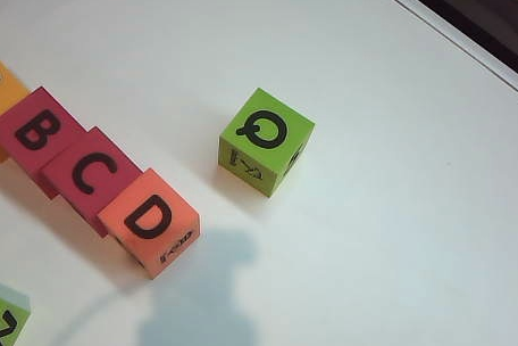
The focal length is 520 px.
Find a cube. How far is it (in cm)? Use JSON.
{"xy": [266, 137], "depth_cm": 37.6}
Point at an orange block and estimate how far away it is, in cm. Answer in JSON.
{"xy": [155, 224], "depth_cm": 35.5}
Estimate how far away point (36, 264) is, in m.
0.40
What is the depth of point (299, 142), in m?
0.38
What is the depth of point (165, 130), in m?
0.43
